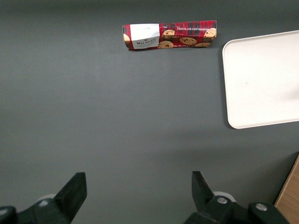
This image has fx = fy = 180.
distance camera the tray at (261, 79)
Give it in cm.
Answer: 54.0 centimetres from the camera.
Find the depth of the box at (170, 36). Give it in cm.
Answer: Looks like 47.1 centimetres.
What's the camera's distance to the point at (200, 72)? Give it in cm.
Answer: Around 54.1 centimetres.
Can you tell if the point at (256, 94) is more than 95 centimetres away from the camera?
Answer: No
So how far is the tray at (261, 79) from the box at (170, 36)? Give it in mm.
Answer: Best guess: 307 millimetres.
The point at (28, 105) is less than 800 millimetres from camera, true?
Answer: Yes
